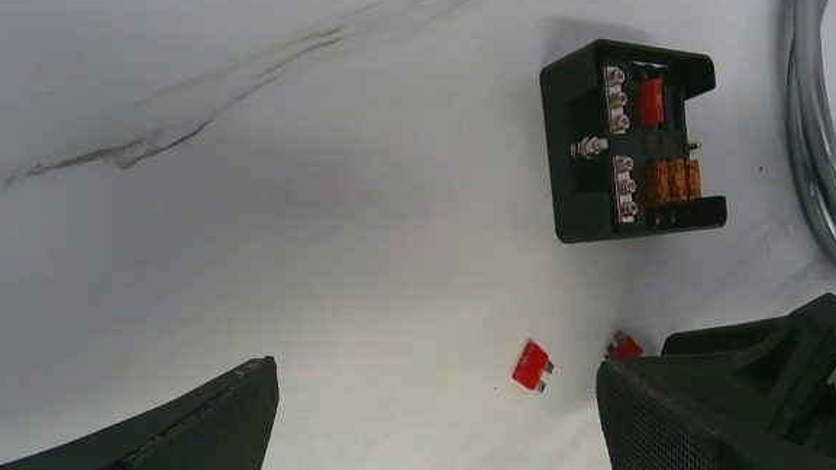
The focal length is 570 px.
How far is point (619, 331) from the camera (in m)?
0.291
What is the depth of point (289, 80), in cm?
20.2
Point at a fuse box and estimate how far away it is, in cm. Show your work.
Location: (632, 144)
Endpoints: (623, 43), (643, 236)
Size in the image = sqrt((643 - 623)**2 + (236 - 43)**2) = 194 px
Actual size ~ 8.6 cm
Depth = focal length * actual size / size in the image = 570 * 8.6 / 194 = 25.3 cm
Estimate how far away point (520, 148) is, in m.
0.257
